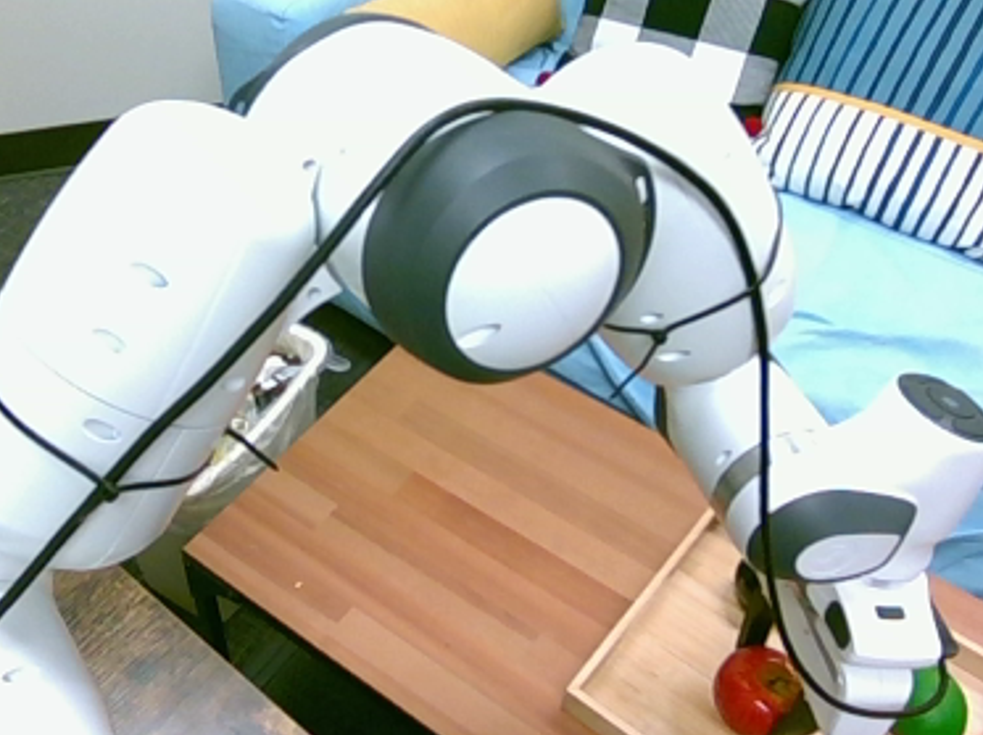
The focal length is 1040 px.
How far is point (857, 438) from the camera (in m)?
0.656
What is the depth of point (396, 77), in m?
0.412
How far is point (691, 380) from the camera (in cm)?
53.0
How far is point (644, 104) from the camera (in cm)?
43.8
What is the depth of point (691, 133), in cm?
43.8
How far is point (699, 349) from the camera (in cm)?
50.5
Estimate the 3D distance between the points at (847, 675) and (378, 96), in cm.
55.6
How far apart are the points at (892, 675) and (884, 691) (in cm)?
1.2
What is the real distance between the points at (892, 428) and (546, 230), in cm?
40.8
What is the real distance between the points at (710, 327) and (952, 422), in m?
0.257
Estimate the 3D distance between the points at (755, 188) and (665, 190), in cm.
5.4
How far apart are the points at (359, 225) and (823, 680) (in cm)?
58.1
